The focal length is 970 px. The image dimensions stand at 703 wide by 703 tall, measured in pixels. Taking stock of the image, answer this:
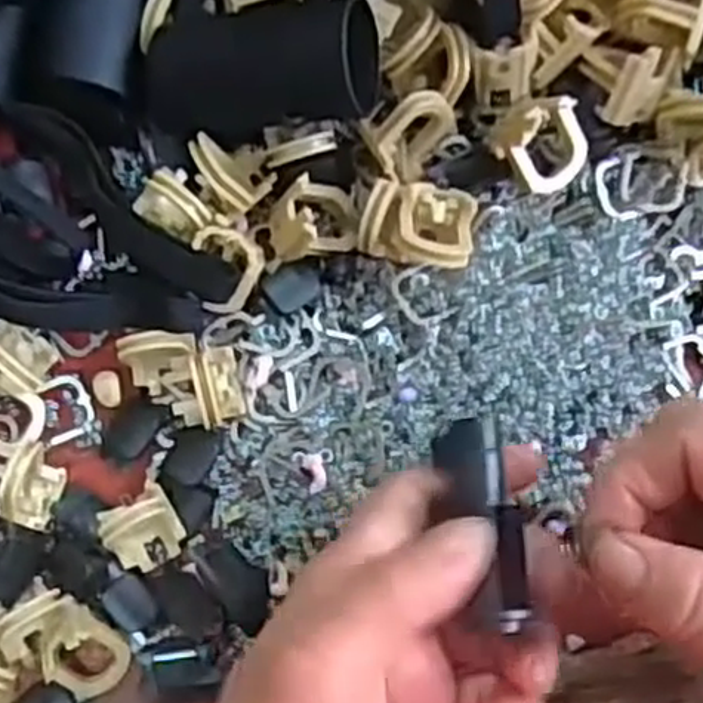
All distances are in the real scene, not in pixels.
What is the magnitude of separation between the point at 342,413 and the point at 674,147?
0.125 metres

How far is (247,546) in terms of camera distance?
28.1cm

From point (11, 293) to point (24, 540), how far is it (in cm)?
7.2

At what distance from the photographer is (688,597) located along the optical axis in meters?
0.207

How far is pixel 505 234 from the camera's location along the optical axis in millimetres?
300

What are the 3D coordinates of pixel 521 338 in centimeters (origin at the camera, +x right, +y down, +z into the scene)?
(4.9, -0.2, 29.3)

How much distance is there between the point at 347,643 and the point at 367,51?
17.7 centimetres

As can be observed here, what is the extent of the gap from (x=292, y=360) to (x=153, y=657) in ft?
0.325

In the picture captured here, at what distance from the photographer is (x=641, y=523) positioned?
0.225 meters

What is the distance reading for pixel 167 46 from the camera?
300mm

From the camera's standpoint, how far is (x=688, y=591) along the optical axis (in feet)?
0.681

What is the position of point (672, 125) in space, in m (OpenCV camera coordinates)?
(0.093, -0.063, 0.307)

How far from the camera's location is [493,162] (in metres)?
0.306

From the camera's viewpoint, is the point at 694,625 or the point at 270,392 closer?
the point at 694,625

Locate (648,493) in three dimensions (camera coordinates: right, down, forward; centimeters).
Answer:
(6.6, 3.3, 22.0)

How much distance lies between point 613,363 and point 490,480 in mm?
75

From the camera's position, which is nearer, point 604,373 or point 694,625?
point 694,625

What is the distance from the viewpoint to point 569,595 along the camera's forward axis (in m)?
0.240

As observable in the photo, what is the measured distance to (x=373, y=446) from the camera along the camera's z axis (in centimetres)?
29.0

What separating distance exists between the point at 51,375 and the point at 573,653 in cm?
17.8
